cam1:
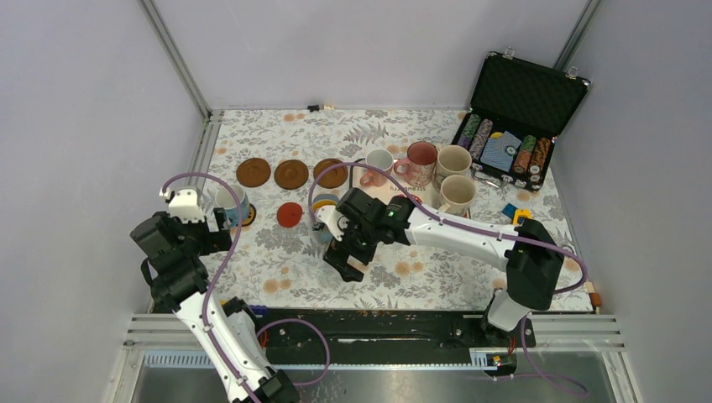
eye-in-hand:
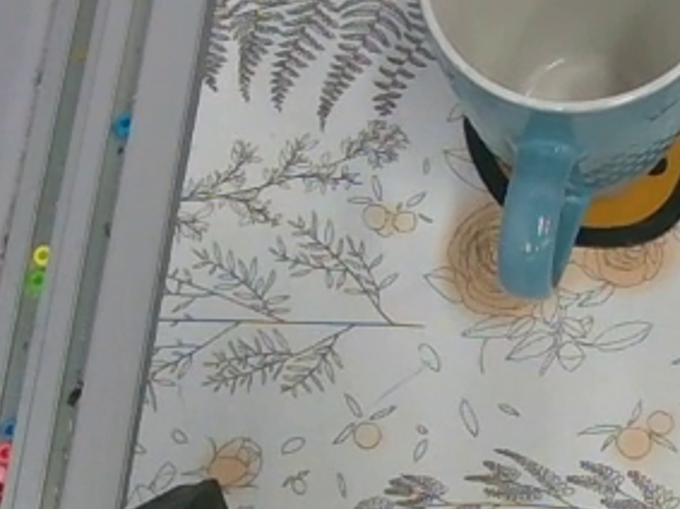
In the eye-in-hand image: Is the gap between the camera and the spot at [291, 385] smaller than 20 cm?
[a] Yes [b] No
b
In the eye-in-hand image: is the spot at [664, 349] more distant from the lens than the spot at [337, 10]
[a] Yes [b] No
b
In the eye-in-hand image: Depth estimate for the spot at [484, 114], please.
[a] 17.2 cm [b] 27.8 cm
b
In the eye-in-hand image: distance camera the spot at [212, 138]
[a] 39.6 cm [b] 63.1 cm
a
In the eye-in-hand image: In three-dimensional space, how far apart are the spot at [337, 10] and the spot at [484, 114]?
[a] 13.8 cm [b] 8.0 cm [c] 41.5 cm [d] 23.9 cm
a
